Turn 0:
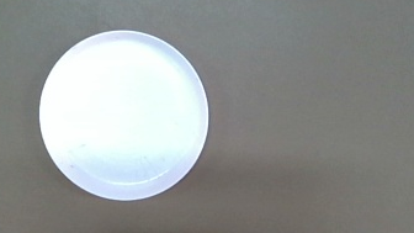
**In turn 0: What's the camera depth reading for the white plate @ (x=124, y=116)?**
53.3cm

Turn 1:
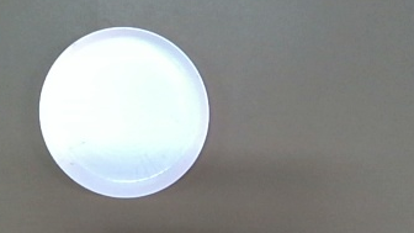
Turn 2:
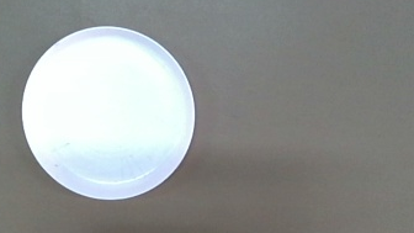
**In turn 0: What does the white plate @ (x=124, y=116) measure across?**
18.6cm

